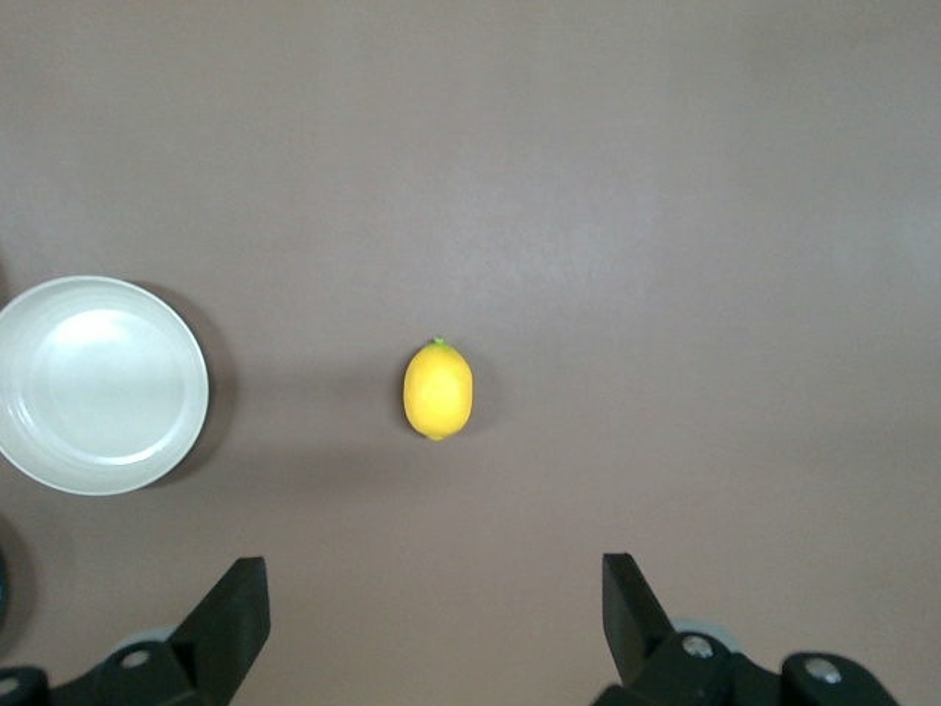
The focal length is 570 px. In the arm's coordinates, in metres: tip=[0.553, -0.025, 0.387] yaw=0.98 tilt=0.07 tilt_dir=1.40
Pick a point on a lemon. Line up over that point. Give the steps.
Lemon: pixel (438, 391)
Where the gripper would land: (432, 391)
Gap right in the image ≈ 0.006 m
Gap up in the image ≈ 0.000 m
Image right, in the arm's axes = (cos(yaw), sin(yaw)) = (cos(0.98), sin(0.98)) = (0.557, 0.830)
Image up, in the arm's axes = (-sin(yaw), cos(yaw)) = (-0.830, 0.557)
Move = gap right * image right + gap up * image up = 0.006 * (0.557, 0.830) + 0.000 * (-0.830, 0.557) = (0.003, 0.005) m
Target = tip + move = (0.553, -0.025) + (0.003, 0.005) = (0.556, -0.020) m
Length of the move = sqrt(0.003^2 + 0.005^2) = 0.006 m
Lined up before the move (within 0.02 m)? 0.006 < 0.02, so yes
